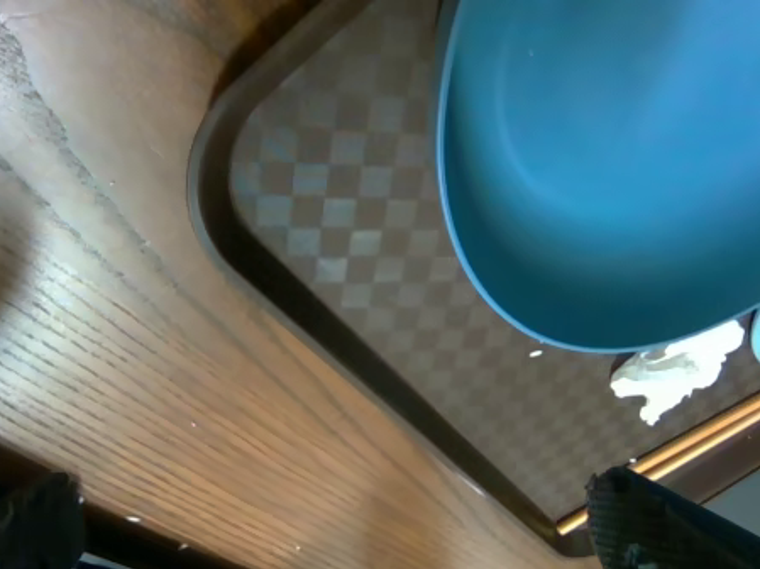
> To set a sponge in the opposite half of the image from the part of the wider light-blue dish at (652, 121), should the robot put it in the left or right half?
left
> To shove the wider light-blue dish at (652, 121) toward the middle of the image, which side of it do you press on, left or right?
right
